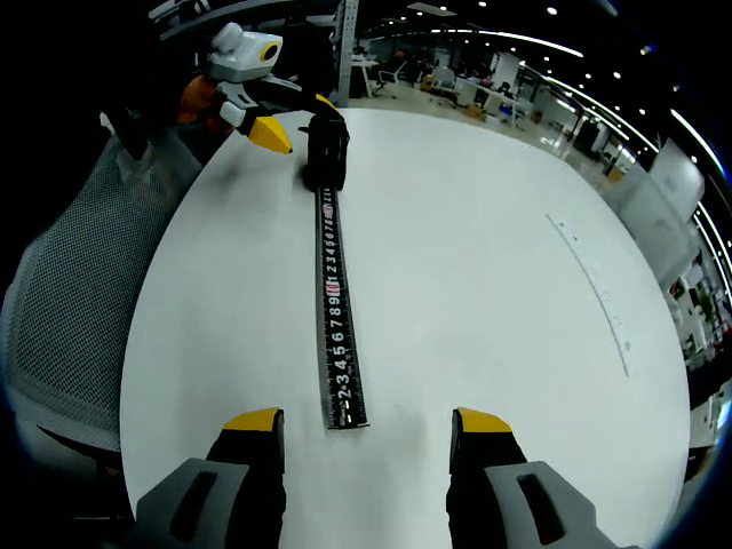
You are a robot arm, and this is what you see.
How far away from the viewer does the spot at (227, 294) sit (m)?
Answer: 0.180 m
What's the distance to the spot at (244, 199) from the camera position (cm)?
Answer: 24.3 cm
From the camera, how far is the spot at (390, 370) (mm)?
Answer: 165 mm
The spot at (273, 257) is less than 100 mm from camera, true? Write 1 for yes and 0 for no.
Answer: 0
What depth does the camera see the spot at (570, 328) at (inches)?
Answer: 7.9 in
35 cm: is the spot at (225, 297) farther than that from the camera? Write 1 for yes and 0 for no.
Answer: 0
